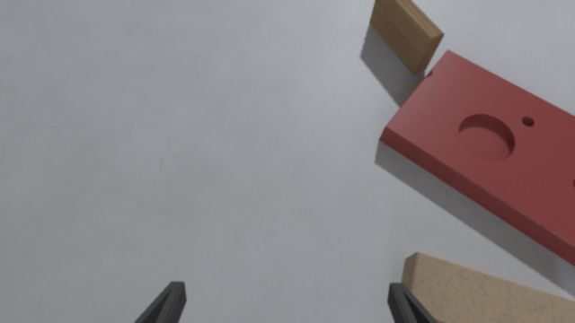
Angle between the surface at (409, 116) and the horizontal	0°
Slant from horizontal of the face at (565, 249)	90°
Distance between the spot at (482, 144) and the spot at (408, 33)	7.9 centimetres
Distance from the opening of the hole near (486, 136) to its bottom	0.5 centimetres
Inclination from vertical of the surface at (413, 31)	0°
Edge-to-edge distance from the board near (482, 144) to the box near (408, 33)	0.4 centimetres
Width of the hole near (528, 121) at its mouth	0.7 centimetres
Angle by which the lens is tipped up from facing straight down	26°
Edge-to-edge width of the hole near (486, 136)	3.0 centimetres
